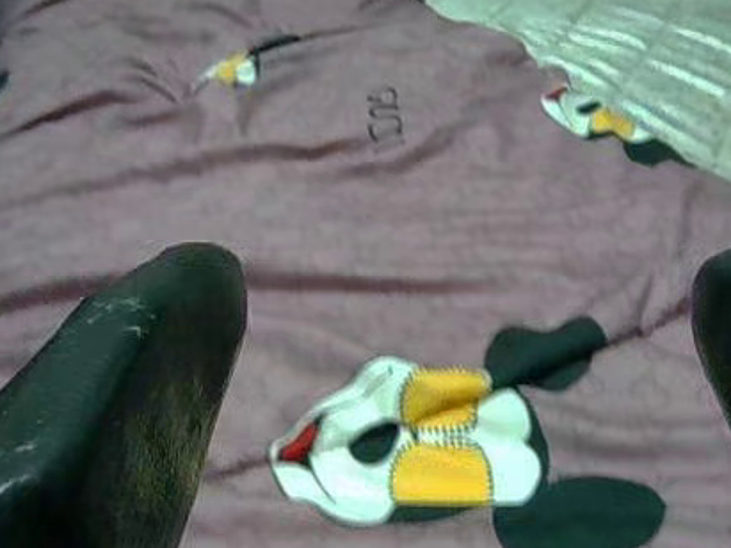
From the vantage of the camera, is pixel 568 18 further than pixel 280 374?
Yes

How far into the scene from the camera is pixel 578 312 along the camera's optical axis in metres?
0.320

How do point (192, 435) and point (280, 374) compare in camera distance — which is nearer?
point (192, 435)

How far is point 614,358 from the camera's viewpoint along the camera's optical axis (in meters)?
0.293

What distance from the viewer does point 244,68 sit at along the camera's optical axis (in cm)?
63.5

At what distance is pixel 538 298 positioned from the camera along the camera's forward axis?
334 millimetres

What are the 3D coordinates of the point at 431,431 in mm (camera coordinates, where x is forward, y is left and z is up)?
(284, -26, -61)

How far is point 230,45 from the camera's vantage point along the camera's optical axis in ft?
2.276

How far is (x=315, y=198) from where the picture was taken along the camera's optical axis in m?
0.444

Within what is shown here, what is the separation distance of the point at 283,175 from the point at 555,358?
0.240 meters

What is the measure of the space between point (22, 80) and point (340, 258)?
18.48 inches

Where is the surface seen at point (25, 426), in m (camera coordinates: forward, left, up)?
(0.063, 0.028, -0.012)

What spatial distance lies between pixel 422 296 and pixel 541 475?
11.7cm

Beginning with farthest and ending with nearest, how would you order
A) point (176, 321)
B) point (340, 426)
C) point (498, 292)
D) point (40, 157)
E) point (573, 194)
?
point (40, 157) > point (573, 194) > point (498, 292) > point (340, 426) > point (176, 321)

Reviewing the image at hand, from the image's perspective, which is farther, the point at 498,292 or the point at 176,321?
the point at 498,292

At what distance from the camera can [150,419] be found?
0.074 meters

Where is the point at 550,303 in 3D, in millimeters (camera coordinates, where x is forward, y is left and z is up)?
(330, -86, -13)

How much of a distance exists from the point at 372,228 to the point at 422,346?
0.346 feet

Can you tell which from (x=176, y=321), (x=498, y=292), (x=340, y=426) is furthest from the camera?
(x=498, y=292)

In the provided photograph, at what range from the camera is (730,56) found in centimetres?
62.0

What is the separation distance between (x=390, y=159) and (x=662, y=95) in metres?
0.260

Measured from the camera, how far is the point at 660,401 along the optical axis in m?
0.271

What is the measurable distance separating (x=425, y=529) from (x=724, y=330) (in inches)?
7.07
